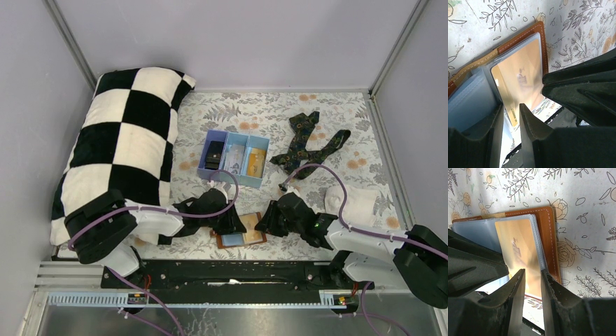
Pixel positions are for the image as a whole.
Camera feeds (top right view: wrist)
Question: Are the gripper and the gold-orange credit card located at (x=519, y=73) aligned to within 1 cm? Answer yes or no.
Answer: no

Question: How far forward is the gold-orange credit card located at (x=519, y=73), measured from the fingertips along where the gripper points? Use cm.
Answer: 1.8 cm

